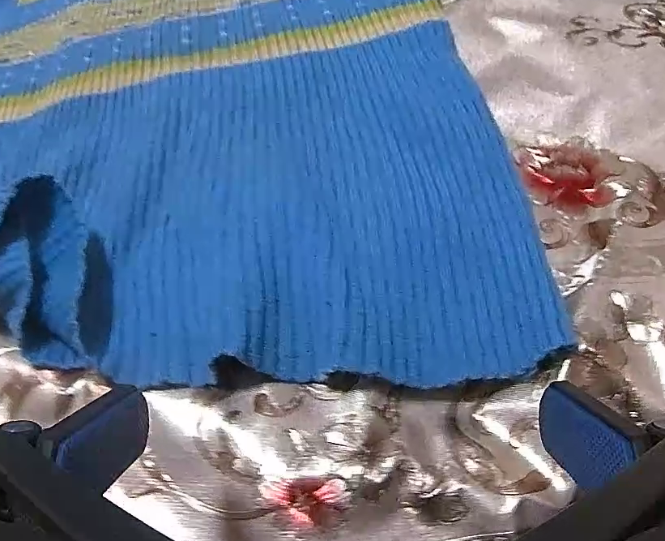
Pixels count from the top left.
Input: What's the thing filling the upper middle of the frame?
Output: It's a ribbed blue knit garment with yellowish stripes.
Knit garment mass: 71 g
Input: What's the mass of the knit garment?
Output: 71 g
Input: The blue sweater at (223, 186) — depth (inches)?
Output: About 10 in.
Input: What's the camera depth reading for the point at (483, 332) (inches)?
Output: About 8 in.
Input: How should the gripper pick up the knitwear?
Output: Pinch an edge gently, avoid snagging.
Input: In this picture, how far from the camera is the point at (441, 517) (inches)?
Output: About 7 in.
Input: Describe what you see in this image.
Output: A blue ribbed knit garment with yellow-green stripes lies on a shiny floral cloth, with two gripper fingers at the lower corners.
